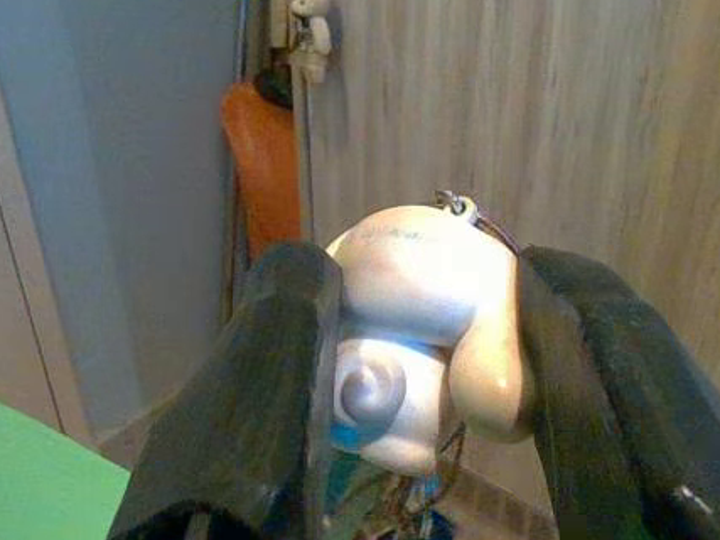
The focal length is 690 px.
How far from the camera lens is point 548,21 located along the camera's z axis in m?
0.61

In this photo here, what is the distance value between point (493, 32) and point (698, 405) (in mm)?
648

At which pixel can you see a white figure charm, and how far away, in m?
[422,328], 0.099 m

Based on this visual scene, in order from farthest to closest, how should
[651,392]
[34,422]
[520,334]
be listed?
[34,422] > [520,334] > [651,392]

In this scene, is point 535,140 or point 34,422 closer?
point 34,422

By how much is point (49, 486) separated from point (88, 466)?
0.091 feet

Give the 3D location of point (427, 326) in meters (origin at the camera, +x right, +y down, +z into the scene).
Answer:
(0.010, 0.008, 0.099)

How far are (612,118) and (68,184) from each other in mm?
746

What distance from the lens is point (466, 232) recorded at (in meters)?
0.10

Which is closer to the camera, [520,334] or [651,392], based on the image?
[651,392]

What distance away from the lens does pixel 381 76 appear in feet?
2.50

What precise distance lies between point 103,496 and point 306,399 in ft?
1.58

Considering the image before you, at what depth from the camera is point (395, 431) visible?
0.320ft

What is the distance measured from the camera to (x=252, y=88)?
3.436ft

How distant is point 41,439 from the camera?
1.788 feet

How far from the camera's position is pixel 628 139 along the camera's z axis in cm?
61.8

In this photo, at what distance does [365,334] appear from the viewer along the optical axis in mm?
103

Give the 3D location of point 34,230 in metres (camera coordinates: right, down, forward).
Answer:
(-0.454, -0.056, 0.967)
